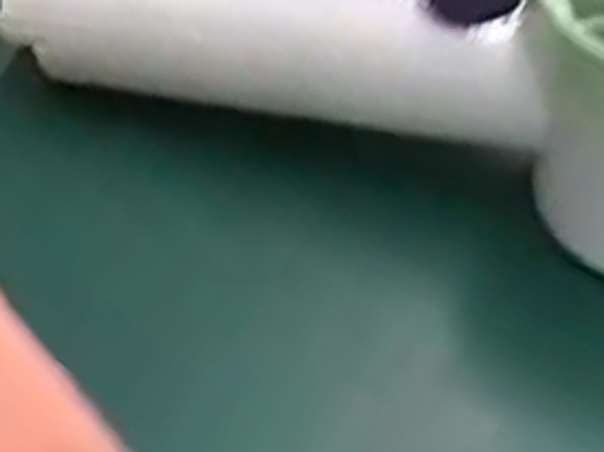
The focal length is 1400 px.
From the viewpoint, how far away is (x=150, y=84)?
1.004ft

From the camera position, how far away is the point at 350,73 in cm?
29.1

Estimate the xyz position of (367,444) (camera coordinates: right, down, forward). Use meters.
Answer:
(0.015, 0.048, 0.310)

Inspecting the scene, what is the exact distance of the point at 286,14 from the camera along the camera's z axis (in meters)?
0.297

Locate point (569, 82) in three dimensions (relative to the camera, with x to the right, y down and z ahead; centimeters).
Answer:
(5.0, -2.7, 26.0)

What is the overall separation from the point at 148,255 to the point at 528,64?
10.4cm

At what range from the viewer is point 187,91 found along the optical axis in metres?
0.303

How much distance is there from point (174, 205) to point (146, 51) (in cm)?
3.5

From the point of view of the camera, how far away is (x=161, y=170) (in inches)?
12.26

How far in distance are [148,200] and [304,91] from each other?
48 mm

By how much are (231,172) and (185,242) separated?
2.2cm

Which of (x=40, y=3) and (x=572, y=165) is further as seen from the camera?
(x=40, y=3)

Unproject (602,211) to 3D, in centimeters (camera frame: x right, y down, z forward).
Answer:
(5.9, -0.3, 27.5)

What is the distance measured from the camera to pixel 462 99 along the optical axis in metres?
0.282

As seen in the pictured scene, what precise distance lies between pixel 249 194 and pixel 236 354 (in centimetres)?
4.0

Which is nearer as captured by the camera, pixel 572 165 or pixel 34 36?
pixel 572 165

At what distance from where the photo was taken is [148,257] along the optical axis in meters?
0.326

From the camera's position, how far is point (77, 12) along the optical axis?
0.996ft

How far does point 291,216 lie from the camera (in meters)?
0.304
